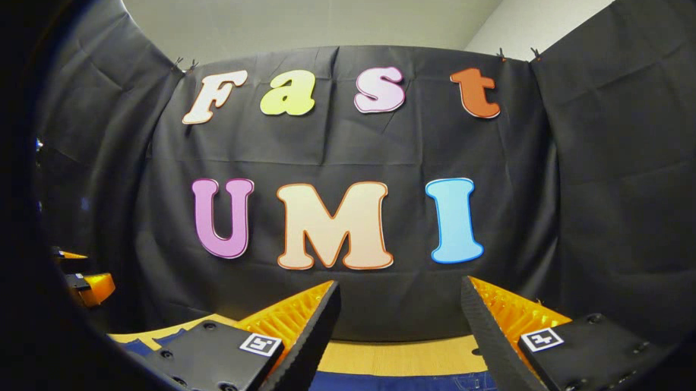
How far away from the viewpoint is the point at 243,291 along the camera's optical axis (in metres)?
0.73

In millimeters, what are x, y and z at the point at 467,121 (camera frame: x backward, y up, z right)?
(-716, 288, 402)

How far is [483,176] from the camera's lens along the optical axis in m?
0.68

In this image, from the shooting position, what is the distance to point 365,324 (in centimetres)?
67.2

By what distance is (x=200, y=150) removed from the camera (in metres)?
0.78

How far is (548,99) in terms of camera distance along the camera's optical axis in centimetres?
65.2

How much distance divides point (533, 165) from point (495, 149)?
167mm

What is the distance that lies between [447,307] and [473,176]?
491 millimetres

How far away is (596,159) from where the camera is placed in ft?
1.53

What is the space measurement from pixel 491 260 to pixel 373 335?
477mm

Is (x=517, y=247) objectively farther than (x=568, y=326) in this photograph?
Yes

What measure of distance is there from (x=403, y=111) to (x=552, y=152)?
2.002 feet

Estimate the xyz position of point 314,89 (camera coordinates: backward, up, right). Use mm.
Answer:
(-787, 418, -135)

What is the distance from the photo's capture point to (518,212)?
0.65m

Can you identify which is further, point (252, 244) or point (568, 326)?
point (252, 244)

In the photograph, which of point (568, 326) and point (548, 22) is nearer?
point (568, 326)

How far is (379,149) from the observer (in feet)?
2.42
